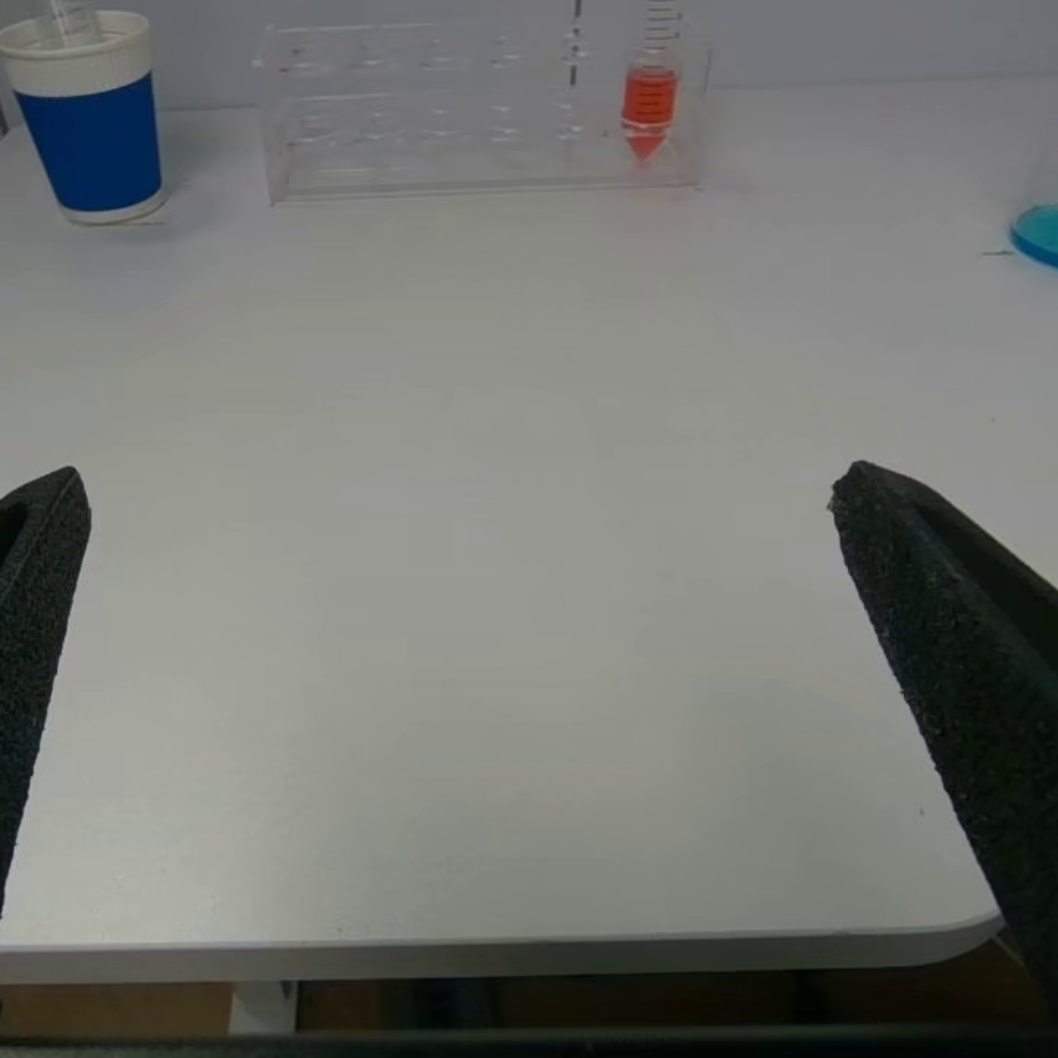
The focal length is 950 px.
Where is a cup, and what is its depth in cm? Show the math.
Location: (84, 83)
Endpoints: (29, 126), (154, 110)
Apparent span = sqrt((154 - 29)^2 + (126 - 110)^2) = 126 px
Physical span ≈ 6.5 cm
Distance = focal length * physical span / apparent span = 950 * 6.5 / 126 = 49.0 cm
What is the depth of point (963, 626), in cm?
9.5
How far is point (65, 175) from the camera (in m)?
0.509
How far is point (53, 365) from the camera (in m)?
0.416
